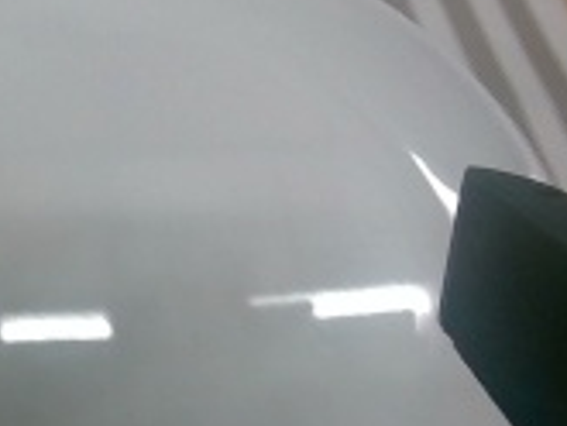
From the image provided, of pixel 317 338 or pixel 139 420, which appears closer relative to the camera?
pixel 139 420

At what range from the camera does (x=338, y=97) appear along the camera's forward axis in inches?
8.61

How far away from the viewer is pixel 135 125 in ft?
0.644

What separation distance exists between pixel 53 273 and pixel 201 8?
9.4 cm

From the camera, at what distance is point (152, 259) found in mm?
180

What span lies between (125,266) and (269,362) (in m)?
0.041

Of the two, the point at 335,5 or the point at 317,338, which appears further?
the point at 335,5

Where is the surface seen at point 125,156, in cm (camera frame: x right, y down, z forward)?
(-4.2, -1.5, 19.1)

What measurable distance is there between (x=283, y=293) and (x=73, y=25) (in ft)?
0.313

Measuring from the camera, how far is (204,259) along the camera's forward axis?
7.24 inches

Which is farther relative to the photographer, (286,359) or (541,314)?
(286,359)

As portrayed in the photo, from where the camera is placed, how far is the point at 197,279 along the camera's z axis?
18.1 cm

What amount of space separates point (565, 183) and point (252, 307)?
0.108m

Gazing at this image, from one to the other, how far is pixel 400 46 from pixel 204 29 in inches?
2.21

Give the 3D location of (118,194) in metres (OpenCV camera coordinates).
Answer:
(-0.042, -0.005, 0.185)

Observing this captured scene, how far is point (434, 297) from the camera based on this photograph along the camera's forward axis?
0.644 feet

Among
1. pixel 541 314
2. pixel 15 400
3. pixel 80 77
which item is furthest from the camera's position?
pixel 80 77

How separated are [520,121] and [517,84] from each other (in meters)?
0.015

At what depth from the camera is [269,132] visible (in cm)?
20.8

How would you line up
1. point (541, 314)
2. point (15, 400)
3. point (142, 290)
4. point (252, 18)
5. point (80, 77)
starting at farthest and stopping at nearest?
1. point (252, 18)
2. point (80, 77)
3. point (142, 290)
4. point (15, 400)
5. point (541, 314)

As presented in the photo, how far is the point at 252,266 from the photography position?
18.7 cm

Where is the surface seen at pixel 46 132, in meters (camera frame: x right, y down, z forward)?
(-0.062, -0.021, 0.187)

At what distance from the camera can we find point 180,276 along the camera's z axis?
180mm
